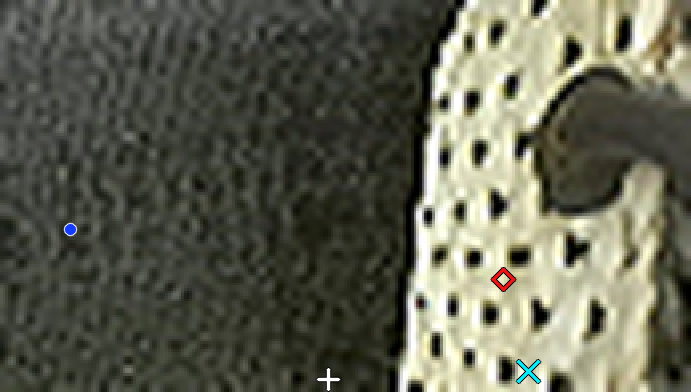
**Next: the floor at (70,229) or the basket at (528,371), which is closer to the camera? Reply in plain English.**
The basket, by the look of it.

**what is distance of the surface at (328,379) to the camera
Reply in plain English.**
The depth is 10.4 inches.

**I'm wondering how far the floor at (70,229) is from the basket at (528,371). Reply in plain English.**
Approximately 6.3 inches.

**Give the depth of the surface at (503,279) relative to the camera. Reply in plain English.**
Maybe 7.4 inches.

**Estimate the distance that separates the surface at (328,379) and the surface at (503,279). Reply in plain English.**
They're about 3.9 inches apart.

